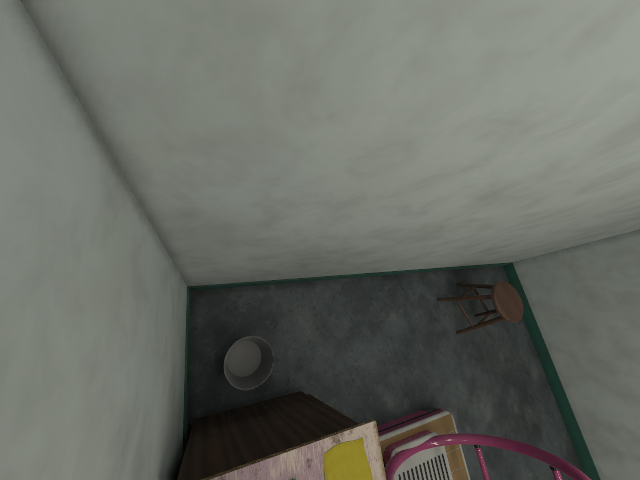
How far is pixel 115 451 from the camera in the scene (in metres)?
0.398

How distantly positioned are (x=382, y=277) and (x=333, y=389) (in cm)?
88.6

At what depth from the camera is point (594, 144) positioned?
0.576 meters

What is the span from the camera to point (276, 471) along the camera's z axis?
2.343ft

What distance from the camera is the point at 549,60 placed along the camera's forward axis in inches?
13.59

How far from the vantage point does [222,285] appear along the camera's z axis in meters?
1.444

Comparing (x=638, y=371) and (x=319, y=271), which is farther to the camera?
(x=638, y=371)

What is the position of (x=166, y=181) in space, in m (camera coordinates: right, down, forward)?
(-0.297, -0.113, 0.475)

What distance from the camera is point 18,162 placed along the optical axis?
20.9 cm

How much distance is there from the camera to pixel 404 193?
67.3 centimetres

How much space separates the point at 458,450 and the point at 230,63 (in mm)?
2172

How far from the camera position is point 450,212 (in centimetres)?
86.8

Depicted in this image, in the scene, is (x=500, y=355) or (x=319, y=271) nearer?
(x=319, y=271)

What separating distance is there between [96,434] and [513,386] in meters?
2.806

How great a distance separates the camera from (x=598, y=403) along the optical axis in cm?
196.5

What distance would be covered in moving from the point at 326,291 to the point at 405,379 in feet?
2.773

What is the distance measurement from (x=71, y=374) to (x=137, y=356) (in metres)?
0.267

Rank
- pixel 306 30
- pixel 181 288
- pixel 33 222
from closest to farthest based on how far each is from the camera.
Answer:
pixel 33 222 < pixel 306 30 < pixel 181 288

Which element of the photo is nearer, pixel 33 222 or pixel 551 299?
pixel 33 222

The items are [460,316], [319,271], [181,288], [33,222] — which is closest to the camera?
[33,222]

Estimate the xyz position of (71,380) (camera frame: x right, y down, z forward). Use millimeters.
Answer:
(-284, 161, 281)

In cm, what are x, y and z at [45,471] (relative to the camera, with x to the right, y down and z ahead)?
(-26.5, 22.4, 23.7)

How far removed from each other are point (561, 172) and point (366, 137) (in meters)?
0.649
